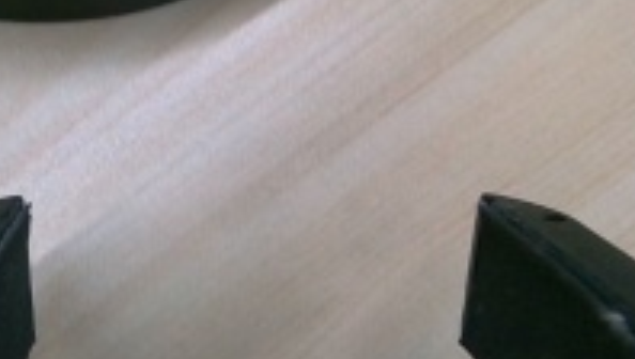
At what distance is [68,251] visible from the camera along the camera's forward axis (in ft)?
0.387

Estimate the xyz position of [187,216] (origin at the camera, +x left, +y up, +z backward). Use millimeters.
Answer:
(24, -7, -126)

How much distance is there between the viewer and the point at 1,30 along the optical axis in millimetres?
122

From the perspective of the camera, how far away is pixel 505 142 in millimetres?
148

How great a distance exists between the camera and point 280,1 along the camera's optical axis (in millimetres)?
140

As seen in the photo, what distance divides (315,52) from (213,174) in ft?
0.106

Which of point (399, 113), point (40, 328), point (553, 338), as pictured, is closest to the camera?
point (553, 338)

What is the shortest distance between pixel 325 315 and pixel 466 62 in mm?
59

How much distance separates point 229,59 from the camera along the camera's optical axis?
134 mm

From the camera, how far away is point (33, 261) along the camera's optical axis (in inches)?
4.55

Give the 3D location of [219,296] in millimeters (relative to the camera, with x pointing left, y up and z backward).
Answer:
(18, -21, -125)

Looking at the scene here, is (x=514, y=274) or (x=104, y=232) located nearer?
(x=514, y=274)

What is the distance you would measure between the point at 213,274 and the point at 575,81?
0.085 metres

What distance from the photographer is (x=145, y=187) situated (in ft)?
0.408

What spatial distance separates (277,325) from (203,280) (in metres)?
0.016

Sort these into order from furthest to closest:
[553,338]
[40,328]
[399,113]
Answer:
[399,113] > [40,328] > [553,338]

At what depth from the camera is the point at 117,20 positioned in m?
0.129

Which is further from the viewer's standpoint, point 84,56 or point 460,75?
point 460,75

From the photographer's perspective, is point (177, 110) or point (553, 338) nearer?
point (553, 338)

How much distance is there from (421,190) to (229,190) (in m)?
0.038

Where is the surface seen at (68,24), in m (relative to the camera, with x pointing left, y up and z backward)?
(0.047, 0.030, -0.126)

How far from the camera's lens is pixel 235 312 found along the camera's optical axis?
12.5 cm
